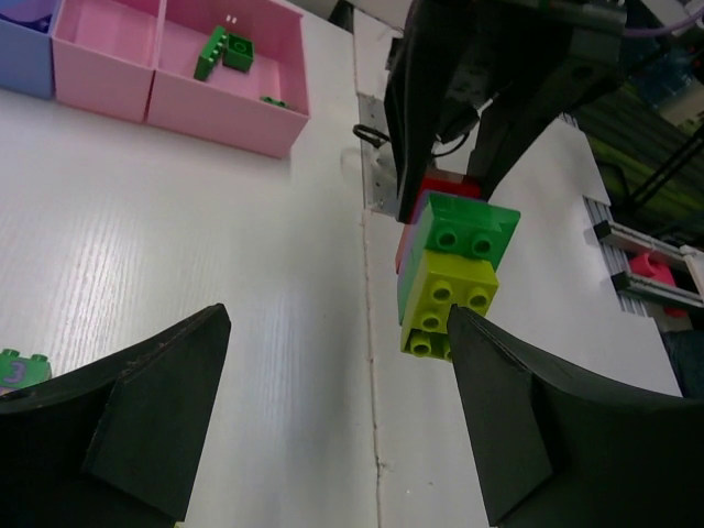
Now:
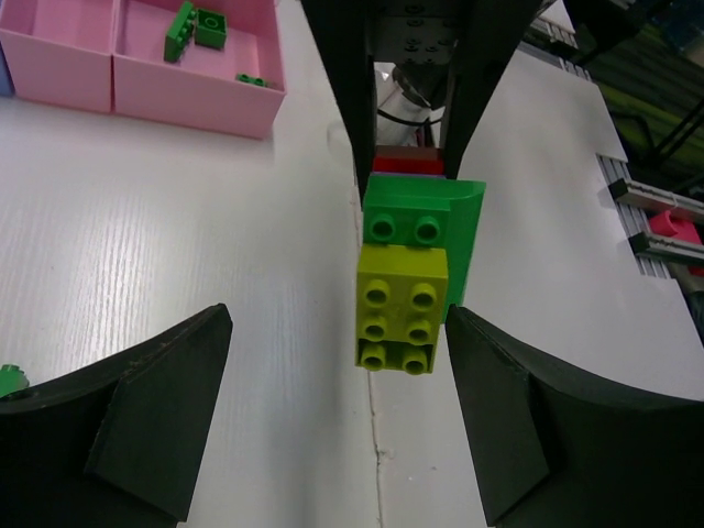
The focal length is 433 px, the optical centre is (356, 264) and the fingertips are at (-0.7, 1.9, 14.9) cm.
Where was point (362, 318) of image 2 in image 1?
[422, 312]
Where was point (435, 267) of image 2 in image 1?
[487, 275]
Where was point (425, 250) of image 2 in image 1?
[477, 261]
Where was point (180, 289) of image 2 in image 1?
[190, 295]
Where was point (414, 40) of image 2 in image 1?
[466, 83]
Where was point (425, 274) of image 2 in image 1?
[480, 280]
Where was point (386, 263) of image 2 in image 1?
[450, 268]
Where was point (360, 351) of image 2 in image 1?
[408, 341]
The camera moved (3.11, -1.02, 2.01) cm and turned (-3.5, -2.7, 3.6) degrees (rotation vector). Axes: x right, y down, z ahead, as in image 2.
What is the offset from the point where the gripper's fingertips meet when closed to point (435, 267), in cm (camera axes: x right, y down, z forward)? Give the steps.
Match in image 1: (487, 275)
Lens distortion: small
With the camera's turn undone = (487, 275) rotated by (3.5, 2.7, -3.6) degrees = (509, 239)
Disparity in x = 509 - 435 = 74 px
Pixels from centre = 509 - 356 = 153 px
Depth = (focal length × move right - pixels from centre × move ahead) / disparity = (433 × 3.11 - 153 × 2.01) / 74 = (1346.63 - 307.53) / 74 = 1039.1 / 74 = 14.0 cm
Right of the camera = (x - centre x) × depth / focal length = (435 - 356) × 14.0 / 433 = 2.6 cm
Down from the camera = (y - centre y) × depth / focal length = (267 - 264) × 14.0 / 433 = 0.1 cm
Offset = (right, down, depth) - fingertips = (2.6, 0.1, 14.0) - (-0.7, 1.9, 14.9) = (3.3, -1.8, -0.9) cm
If I closed now, would that point be between the fingertips? maybe
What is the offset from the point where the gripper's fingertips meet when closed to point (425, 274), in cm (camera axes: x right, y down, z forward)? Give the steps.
Match in image 1: (480, 280)
Lens distortion: small
With the camera's turn undone = (480, 280) rotated by (3.5, 2.7, -3.6) degrees = (502, 245)
Disparity in x = 502 - 425 = 77 px
Pixels from centre = 502 - 356 = 146 px
Depth = (focal length × move right - pixels from centre × move ahead) / disparity = (433 × 3.11 - 146 × 2.01) / 77 = (1346.63 - 293.46) / 77 = 1053.17 / 77 = 13.7 cm
Right of the camera = (x - centre x) × depth / focal length = (425 - 356) × 13.7 / 433 = 2.2 cm
Down from the camera = (y - centre y) × depth / focal length = (274 - 264) × 13.7 / 433 = 0.3 cm
Offset = (right, down, depth) - fingertips = (2.2, 0.3, 13.7) - (-0.7, 1.9, 14.9) = (2.9, -1.6, -1.2) cm
If I closed now, would that point be between the fingertips? no
